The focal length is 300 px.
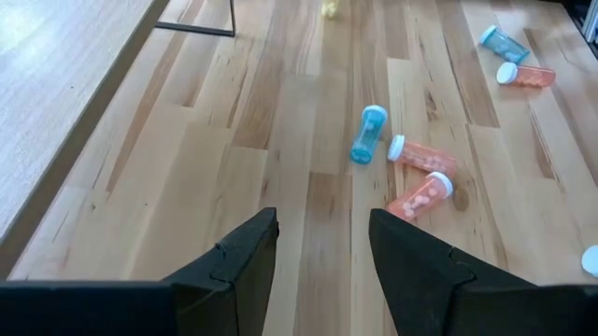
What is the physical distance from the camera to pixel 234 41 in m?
0.40

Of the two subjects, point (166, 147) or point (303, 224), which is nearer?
point (303, 224)

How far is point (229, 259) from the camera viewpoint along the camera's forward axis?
0.219 ft

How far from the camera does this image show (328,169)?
0.31m

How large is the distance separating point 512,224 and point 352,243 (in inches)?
6.37

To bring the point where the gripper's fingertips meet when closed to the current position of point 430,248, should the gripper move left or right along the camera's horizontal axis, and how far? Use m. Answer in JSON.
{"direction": "right", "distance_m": 0.022}

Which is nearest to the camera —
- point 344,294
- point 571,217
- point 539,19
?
point 344,294

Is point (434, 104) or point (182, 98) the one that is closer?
point (182, 98)

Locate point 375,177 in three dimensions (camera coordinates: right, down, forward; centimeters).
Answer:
(7.5, 0.7, 30.8)

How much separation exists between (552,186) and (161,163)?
1.335 ft

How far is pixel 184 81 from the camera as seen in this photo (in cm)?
35.4

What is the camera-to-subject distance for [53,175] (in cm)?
12.8

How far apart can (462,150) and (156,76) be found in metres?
0.36

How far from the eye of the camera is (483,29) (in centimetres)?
45.5

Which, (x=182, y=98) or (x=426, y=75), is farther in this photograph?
(x=426, y=75)

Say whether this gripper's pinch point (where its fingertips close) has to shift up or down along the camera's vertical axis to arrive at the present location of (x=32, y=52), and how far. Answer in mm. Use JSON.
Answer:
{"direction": "up", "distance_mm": 81}

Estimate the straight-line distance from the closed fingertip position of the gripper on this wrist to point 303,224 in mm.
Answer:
171

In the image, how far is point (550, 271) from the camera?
272 mm

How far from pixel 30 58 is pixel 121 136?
0.16 meters

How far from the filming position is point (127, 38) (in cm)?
17.0

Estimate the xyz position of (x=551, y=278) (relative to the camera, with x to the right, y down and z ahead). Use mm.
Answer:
(225, 97, 269)

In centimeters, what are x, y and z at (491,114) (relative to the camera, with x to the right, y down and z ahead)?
(23.2, -6.8, 36.5)

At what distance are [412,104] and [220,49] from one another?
0.821 feet

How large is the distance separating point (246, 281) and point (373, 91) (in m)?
0.34

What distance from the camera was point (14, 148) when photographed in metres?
0.13

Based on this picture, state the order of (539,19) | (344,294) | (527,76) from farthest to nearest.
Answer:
1. (539,19)
2. (527,76)
3. (344,294)

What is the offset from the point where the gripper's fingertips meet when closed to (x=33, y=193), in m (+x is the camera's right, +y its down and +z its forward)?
(-0.118, -0.010, 0.011)
